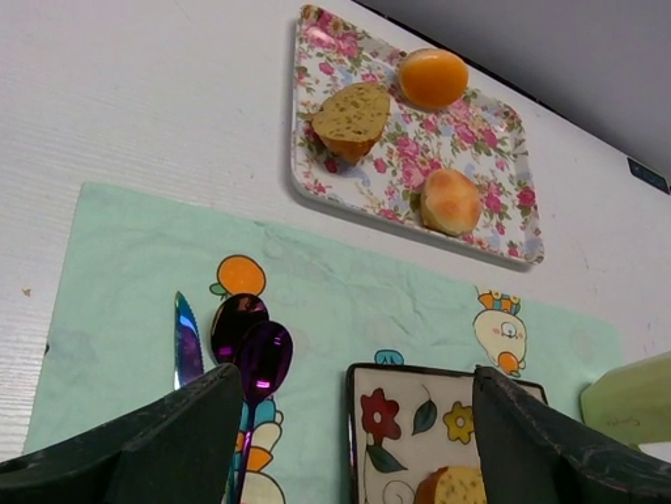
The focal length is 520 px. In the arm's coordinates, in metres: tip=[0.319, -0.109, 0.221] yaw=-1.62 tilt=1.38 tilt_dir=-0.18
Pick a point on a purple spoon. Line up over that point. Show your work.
Purple spoon: at (266, 352)
Spot straight below the gripper: (173, 471)
Offset right in the picture ≈ 0.040 m
Offset up in the picture ≈ 0.076 m
Picture right, in the arm's axes = (cos(yaw), sin(yaw)) = (cos(-1.62), sin(-1.62)) = (-0.049, -0.999)
Picture up, in the arm's axes = (-sin(yaw), cos(yaw)) = (0.999, -0.049)
Move = offset right × picture right + offset up × picture up = 0.040 × (-0.049, -0.999) + 0.076 × (0.999, -0.049) = (0.074, -0.044) m
New position = tip + move = (0.319, -0.109) + (0.074, -0.044) = (0.393, -0.153) m
Distance to move = √(0.074² + (-0.044)²) = 0.086 m
Lined up to begin with (within 0.02 m)? 0.086 ≥ 0.02, so no
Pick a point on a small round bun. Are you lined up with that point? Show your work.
Small round bun: at (451, 208)
Spot straight below the gripper: (173, 471)
Offset right in the picture ≈ 0.192 m
Offset up in the picture ≈ 0.244 m
Picture right, in the arm's axes = (cos(yaw), sin(yaw)) = (cos(-1.62), sin(-1.62)) = (-0.049, -0.999)
Picture up, in the arm's axes = (-sin(yaw), cos(yaw)) = (0.999, -0.049)
Move = offset right × picture right + offset up × picture up = 0.192 × (-0.049, -0.999) + 0.244 × (0.999, -0.049) = (0.234, -0.204) m
New position = tip + move = (0.319, -0.109) + (0.234, -0.204) = (0.553, -0.313) m
Distance to move = √(0.234² + (-0.204)²) = 0.310 m
Lined up (within 0.02 m)? 0.310 ≥ 0.02, so no
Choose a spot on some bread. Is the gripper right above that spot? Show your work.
Bread: at (349, 123)
Spot straight below the gripper: (173, 471)
Offset right in the picture ≈ 0.083 m
Offset up in the picture ≈ 0.284 m
Picture right, in the arm's axes = (cos(yaw), sin(yaw)) = (cos(-1.62), sin(-1.62)) = (-0.049, -0.999)
Picture up, in the arm's axes = (-sin(yaw), cos(yaw)) = (0.999, -0.049)
Move = offset right × picture right + offset up × picture up = 0.083 × (-0.049, -0.999) + 0.284 × (0.999, -0.049) = (0.280, -0.097) m
New position = tip + move = (0.319, -0.109) + (0.280, -0.097) = (0.599, -0.206) m
Distance to move = √(0.280² + (-0.097)²) = 0.296 m
Lined up (within 0.02 m)? 0.296 ≥ 0.02, so no
